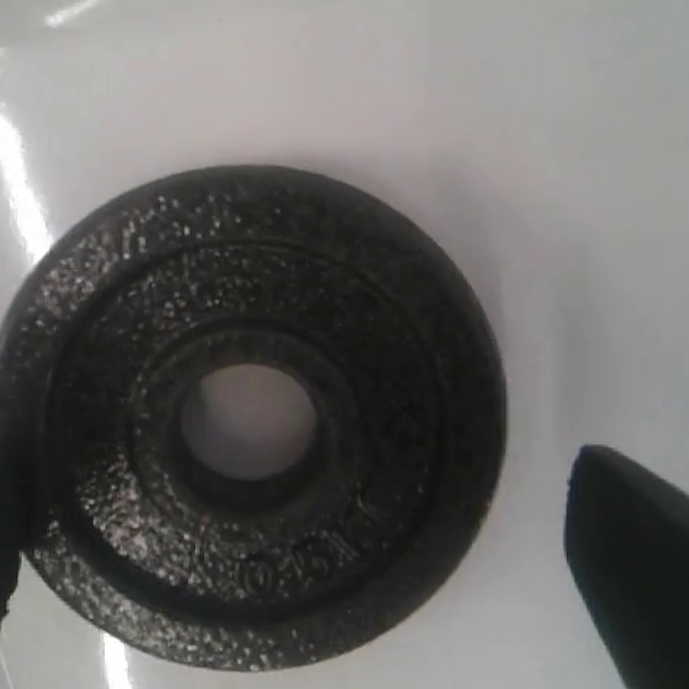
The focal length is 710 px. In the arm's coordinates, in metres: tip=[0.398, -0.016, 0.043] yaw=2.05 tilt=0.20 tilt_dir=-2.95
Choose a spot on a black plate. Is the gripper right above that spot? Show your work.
Black plate: at (245, 418)
Spot straight below the gripper: (284, 435)
Offset right in the image ≈ -0.008 m
Offset up in the image ≈ 0.003 m
Image right, in the arm's axes = (cos(yaw), sin(yaw)) = (cos(2.05), sin(2.05)) = (-0.461, 0.887)
Image up, in the arm's axes = (-sin(yaw), cos(yaw)) = (-0.887, -0.461)
Move = offset right × image right + offset up × image up = -0.008 × (-0.461, 0.887) + 0.003 × (-0.887, -0.461) = (0.001, -0.008) m
New position = tip + move = (0.398, -0.016) + (0.001, -0.008) = (0.399, -0.024) m
Distance to move = √(0.001² + (-0.008)²) = 0.008 m
Lined up (within 0.02 m)? 0.008 < 0.02, so yes
